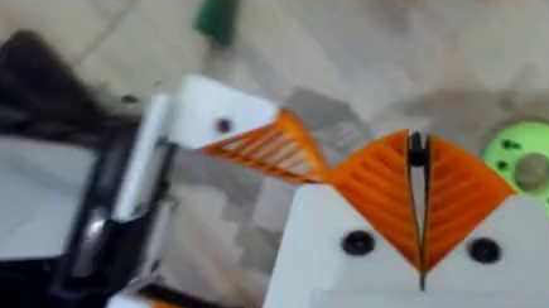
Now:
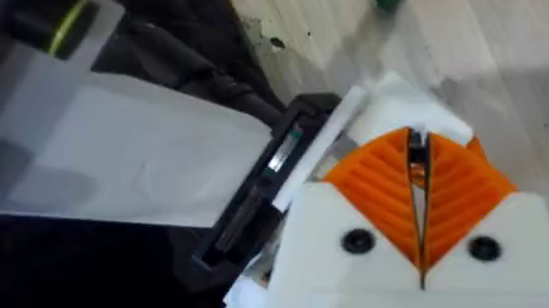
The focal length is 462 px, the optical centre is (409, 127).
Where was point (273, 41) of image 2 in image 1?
[125, 99]
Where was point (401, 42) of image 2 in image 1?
[245, 67]
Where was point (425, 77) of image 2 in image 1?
[277, 91]
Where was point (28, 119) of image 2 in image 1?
out of view
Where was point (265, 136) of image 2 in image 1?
[85, 164]
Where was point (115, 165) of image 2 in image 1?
out of view
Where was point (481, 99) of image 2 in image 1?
[328, 97]
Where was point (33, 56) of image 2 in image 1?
out of view
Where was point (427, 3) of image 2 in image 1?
[256, 27]
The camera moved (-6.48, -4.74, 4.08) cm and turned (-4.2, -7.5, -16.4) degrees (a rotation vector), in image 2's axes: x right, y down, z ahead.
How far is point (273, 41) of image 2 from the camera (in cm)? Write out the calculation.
In image 1: (125, 99)
Lens distortion: small
Without the rotation = (125, 99) rotated by (4.2, 7.5, 16.4) degrees = (221, 1)
Parallax in x = 221 - 273 = -52 px
Pixels from centre = 221 - 409 = -188 px
Depth = (focal length × move right - pixels from centre × move ahead) / parallax = (462 × (-6.48) - (-188) × 4.08) / (-52) = (-2993.76 - (-767.04)) / (-52) = -2226.72 / (-52) = 42.8 cm
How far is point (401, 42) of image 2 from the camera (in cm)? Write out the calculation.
In image 1: (245, 67)
Lens distortion: small
Without the rotation = (245, 67) rotated by (4.2, 7.5, 16.4) degrees = (335, 0)
Parallax in x = 335 - 401 = -66 px
Pixels from centre = 335 - 409 = -74 px
Depth = (focal length × move right - pixels from centre × move ahead) / parallax = (462 × (-6.48) - (-74) × 4.08) / (-66) = (-2993.76 - (-301.92)) / (-66) = -2691.84 / (-66) = 40.8 cm
